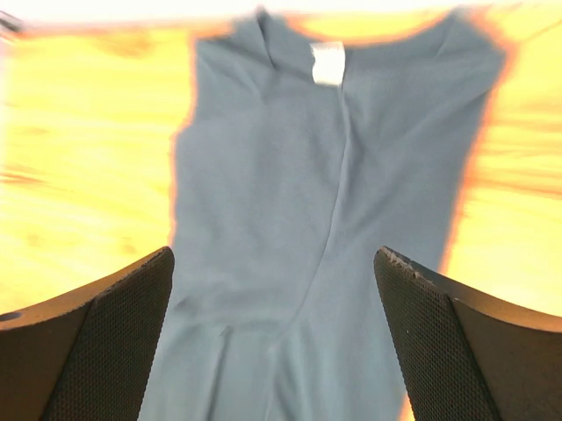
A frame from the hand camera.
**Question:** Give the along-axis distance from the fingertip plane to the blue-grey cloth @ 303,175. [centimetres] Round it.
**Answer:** 14

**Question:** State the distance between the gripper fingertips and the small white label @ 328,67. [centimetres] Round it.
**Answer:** 21

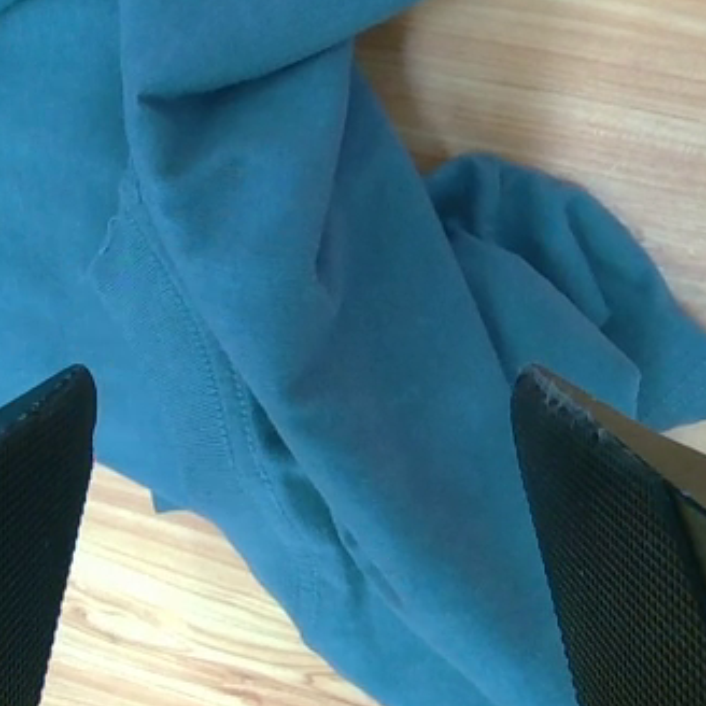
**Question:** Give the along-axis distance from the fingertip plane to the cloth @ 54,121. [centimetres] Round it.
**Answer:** 11

